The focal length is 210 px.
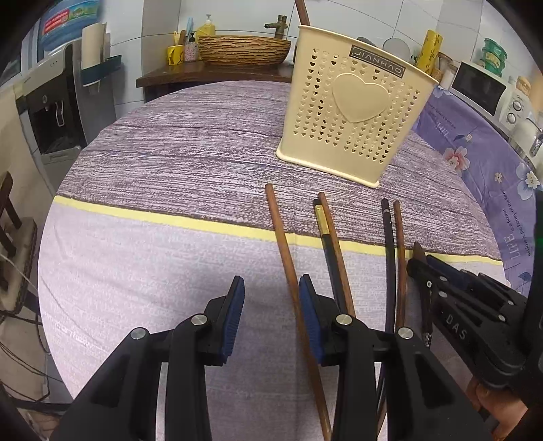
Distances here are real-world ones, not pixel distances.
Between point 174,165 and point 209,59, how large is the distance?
0.70m

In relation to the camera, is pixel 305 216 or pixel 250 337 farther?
pixel 305 216

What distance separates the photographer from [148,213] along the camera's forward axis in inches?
6.29

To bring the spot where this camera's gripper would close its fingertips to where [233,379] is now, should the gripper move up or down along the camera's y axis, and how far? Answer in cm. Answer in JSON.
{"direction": "down", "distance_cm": 5.5}

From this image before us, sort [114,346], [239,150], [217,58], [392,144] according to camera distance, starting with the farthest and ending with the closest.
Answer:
[217,58] > [239,150] > [392,144] > [114,346]

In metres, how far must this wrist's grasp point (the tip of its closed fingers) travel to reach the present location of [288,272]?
0.02

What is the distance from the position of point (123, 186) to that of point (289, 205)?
6.81 inches

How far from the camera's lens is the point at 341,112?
17.3 cm

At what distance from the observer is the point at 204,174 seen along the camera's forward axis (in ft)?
0.65

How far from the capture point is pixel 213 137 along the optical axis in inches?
9.68

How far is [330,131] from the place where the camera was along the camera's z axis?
0.20m

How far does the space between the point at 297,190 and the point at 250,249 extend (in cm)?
8.4

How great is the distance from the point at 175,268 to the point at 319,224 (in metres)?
0.12

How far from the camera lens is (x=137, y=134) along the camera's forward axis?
0.24 m

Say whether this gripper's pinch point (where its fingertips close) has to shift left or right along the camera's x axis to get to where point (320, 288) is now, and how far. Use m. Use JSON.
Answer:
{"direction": "right", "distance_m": 0.035}

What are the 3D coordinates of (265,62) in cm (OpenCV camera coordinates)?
(-2.3, -61.9, 60.2)

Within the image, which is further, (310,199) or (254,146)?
(254,146)

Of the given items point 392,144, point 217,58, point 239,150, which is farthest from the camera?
point 217,58

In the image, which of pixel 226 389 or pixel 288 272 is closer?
pixel 226 389

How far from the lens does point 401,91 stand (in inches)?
5.32

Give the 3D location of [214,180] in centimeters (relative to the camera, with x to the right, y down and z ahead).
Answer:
(-5.6, -4.6, 19.6)

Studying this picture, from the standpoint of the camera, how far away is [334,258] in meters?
0.16

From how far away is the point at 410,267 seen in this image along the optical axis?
158 mm

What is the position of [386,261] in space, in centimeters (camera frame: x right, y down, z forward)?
(10.4, 3.1, 16.7)

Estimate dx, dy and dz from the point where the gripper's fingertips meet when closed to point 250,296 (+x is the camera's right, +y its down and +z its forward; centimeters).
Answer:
(-1.4, 1.1, 0.3)

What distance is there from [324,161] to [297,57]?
122 mm
